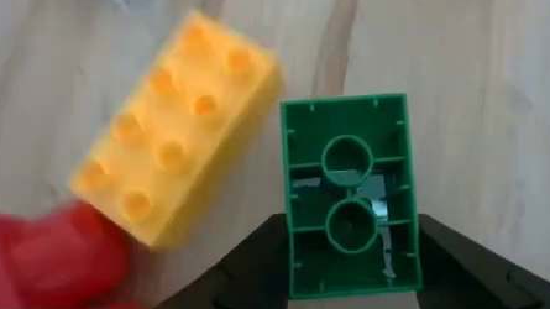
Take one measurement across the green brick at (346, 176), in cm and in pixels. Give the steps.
Physical size: about 4.7 cm
Edge pixels: (340, 98), (357, 294)
Size in pixels = sqrt((357 - 340)^2 + (294 - 98)^2) = 197 px
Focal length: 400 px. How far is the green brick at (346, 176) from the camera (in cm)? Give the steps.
Depth = focal length * physical size / size in pixels = 400 * 4.7 / 197 = 9.5 cm
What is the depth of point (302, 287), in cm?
9.4
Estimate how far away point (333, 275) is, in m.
0.095
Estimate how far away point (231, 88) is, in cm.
11.1
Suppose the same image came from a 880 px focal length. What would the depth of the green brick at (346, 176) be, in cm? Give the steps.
Depth = focal length * physical size / size in pixels = 880 * 4.7 / 197 = 21.0 cm
